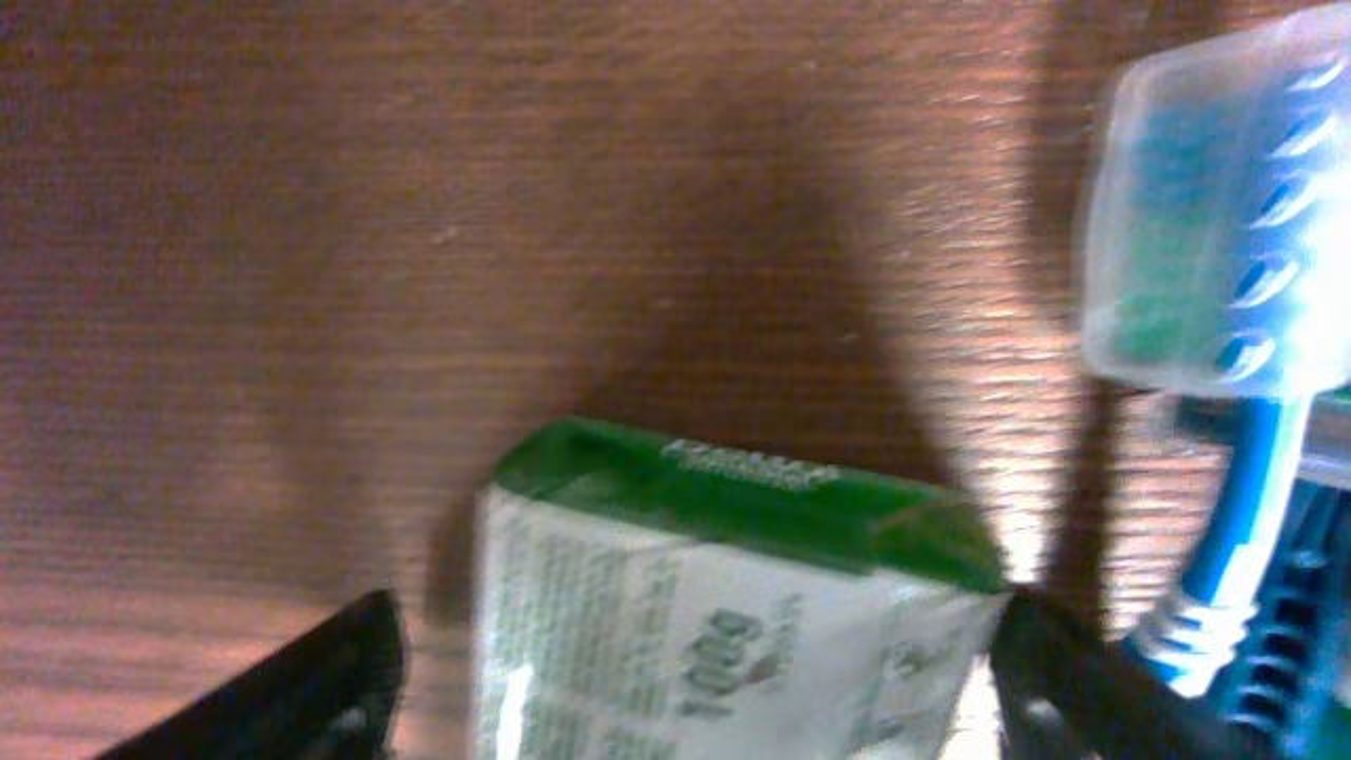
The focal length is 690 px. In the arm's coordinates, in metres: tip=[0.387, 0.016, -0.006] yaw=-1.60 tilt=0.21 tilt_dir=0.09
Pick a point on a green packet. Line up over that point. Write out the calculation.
Green packet: pixel (739, 600)
Spot straight below the gripper: (668, 628)
Error right in the picture ≈ 0.007 m
Error up in the picture ≈ 0.018 m
Picture right, in the arm's axes = (cos(yaw), sin(yaw)) = (cos(-1.60), sin(-1.60)) = (-0.029, -1.000)
Picture up, in the arm's axes = (-sin(yaw), cos(yaw)) = (1.000, -0.029)
Move = error right * picture right + error up * picture up = 0.007 * (-0.029, -1.000) + 0.018 * (1.000, -0.029) = (0.018, -0.008) m
Target = tip + move = (0.387, 0.016) + (0.018, -0.008) = (0.405, 0.008) m
Length of the move = sqrt(0.018^2 + (-0.008)^2) = 0.01970 m
Lined up before moving (within 0.02 m)? 0.01970 < 0.02, so yes
